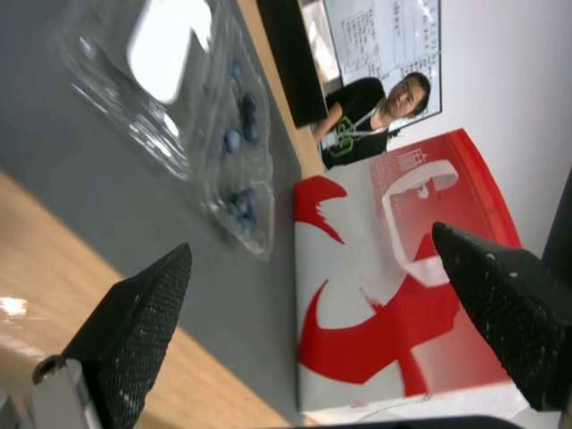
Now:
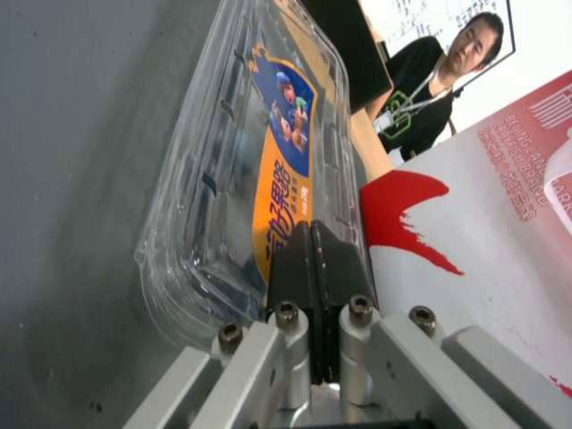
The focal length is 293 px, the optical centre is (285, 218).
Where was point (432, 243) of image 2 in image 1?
[331, 224]
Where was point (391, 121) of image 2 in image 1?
[336, 141]
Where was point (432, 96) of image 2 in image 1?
[372, 129]
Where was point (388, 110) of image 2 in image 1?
[335, 130]
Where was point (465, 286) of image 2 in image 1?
[344, 250]
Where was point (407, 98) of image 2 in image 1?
[352, 124]
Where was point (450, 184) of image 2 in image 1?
[348, 191]
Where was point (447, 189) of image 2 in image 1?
[346, 194]
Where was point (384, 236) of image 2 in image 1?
[304, 216]
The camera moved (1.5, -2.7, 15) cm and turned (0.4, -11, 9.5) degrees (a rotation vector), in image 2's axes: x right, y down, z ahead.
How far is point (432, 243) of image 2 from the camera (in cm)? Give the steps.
Match in image 1: (331, 224)
Lens distortion: small
Corrected for the turn = (331, 224) rotated by (-0.4, 11, -9.5) degrees = (391, 214)
Parallax in x = 391 − 432 = -41 px
Pixels from centre = 391 − 285 = 106 px
Depth = (focal length × move right − pixels from centre × move ahead) / parallax = (293 × 1.5 − 106 × 15) / (-41) = (439.5 − 1590) / (-41) = -1150.5 / (-41) = 28.1 cm
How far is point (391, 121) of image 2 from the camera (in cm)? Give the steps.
Match in image 1: (336, 141)
Lens distortion: small, but non-square pixels can throw off triangulation
Depth by eye ≈ 178.5 cm
